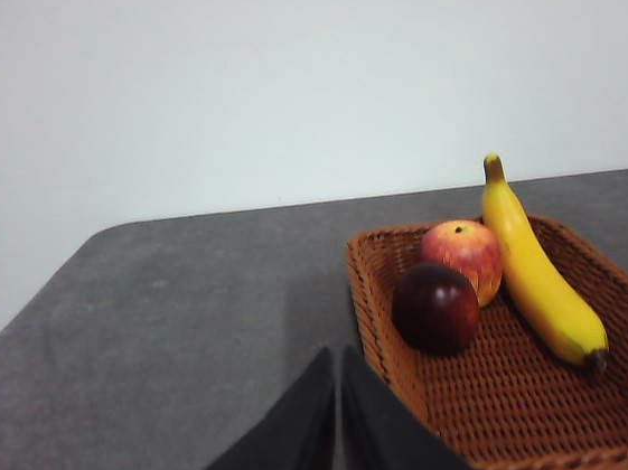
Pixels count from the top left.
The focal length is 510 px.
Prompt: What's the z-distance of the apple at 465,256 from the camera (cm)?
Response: about 38.8 cm

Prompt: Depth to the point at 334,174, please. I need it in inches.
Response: about 28.3 in

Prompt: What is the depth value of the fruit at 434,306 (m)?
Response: about 0.347 m

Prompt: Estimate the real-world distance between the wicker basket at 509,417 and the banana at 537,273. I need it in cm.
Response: about 12.2 cm

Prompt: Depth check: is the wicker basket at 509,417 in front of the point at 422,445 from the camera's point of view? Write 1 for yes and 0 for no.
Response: 0

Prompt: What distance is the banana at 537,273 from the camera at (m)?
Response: about 0.382 m

